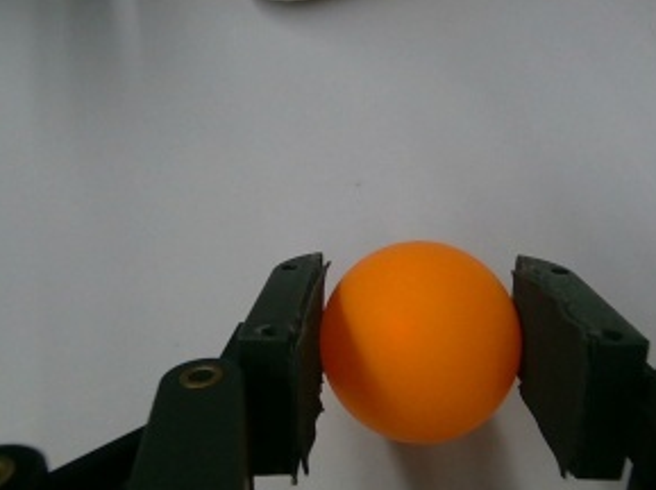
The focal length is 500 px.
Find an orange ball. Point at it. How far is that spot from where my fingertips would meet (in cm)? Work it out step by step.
Where the fingertips would meet: at (408, 284), depth ≈ 11.2 cm
Orange ball: at (421, 325), depth ≈ 7.1 cm
Forward = object depth - fingertip depth = 7.1 - 11.2 = -4.1 cm
Right of the fingertips ≈ -0.1 cm
Down from the fingertips ≈ 0.3 cm
Straight-line distance = sqrt(forward^2 + right^2 + down^2) = sqrt((-4.1)^2 + (-0.1)^2 + 0.3^2) = 4.1 cm
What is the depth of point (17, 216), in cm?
17.4
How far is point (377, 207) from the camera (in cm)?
15.8
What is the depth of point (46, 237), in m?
0.169
